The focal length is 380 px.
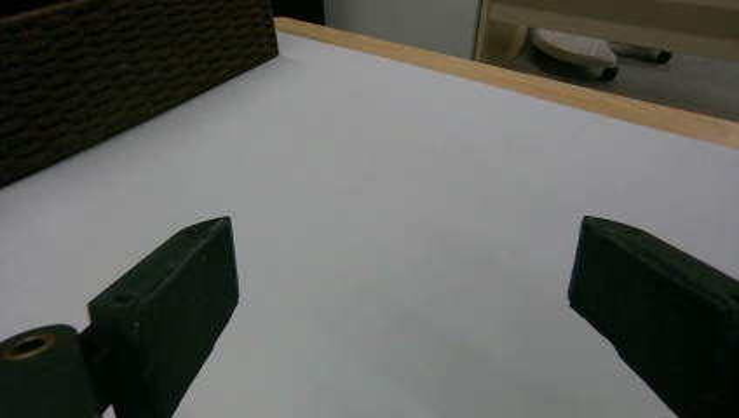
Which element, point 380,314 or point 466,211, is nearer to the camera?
point 380,314

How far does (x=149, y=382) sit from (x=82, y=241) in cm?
30.2

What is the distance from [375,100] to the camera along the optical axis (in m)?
0.428

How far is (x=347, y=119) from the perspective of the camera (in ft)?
1.324

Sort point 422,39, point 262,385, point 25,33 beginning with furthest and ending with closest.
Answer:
point 422,39, point 25,33, point 262,385

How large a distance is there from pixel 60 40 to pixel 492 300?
420 mm

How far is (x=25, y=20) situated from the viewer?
314 millimetres

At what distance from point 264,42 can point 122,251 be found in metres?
0.334

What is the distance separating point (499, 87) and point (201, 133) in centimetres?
35.2

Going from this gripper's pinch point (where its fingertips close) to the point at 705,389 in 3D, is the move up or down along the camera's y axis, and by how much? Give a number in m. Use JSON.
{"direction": "down", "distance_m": 0.025}

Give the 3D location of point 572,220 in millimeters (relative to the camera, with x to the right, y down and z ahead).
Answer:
(154, 9, 286)

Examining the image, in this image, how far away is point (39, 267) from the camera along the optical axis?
0.913 ft

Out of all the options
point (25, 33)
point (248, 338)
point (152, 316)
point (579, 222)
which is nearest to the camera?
point (152, 316)

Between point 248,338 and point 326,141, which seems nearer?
point 248,338

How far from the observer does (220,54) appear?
17.94 inches

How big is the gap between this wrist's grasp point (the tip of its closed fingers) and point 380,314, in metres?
0.139

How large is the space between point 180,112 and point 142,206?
6.21 inches

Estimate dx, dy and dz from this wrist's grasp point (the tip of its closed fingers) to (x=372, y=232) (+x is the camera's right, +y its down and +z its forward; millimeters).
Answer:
(-6, 12, 175)

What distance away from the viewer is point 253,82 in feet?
1.562

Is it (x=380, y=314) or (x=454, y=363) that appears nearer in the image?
(x=454, y=363)

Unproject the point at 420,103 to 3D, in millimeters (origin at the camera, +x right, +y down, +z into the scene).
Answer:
(58, -116, 419)

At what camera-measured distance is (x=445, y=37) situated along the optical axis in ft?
4.839

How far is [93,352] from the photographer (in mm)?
58

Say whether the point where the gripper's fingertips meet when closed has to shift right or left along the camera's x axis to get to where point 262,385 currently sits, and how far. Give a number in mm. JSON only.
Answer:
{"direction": "left", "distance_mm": 68}

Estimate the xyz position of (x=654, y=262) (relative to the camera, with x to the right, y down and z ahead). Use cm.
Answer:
(5.6, 1.1, 7.4)

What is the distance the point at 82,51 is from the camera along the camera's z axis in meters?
0.349

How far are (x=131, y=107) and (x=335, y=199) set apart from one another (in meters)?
0.258
